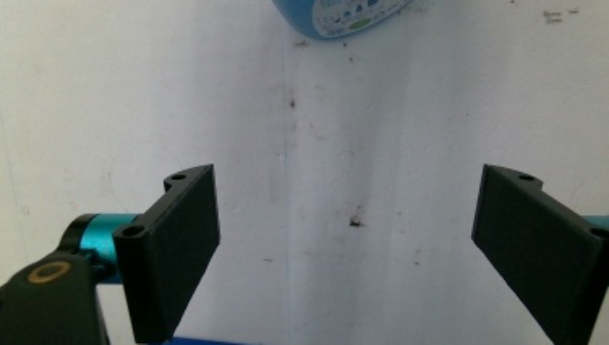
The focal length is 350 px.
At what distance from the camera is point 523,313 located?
19.5cm

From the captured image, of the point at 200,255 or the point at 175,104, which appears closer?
the point at 200,255

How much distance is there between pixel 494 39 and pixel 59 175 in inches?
10.36

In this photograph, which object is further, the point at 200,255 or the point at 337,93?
the point at 337,93

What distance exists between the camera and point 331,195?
7.83 inches

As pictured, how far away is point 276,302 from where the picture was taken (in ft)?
0.705

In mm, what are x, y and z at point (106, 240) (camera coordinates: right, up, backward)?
(-43, -15, -77)

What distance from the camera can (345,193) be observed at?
19.8cm

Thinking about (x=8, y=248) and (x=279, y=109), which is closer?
(x=279, y=109)

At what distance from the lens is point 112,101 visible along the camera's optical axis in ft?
0.683

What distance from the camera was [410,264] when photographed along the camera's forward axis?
19.9 centimetres

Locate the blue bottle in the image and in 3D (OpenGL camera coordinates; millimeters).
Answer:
(345, 8), at (16, 64, -136)

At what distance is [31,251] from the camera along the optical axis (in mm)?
235

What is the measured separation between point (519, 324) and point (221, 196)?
18.9 cm

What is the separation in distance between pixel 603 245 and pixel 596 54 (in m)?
0.157

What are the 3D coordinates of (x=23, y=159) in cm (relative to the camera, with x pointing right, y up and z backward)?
(-17.6, 0.8, -22.4)

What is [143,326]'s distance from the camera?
7.1cm

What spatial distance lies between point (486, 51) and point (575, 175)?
0.266 ft
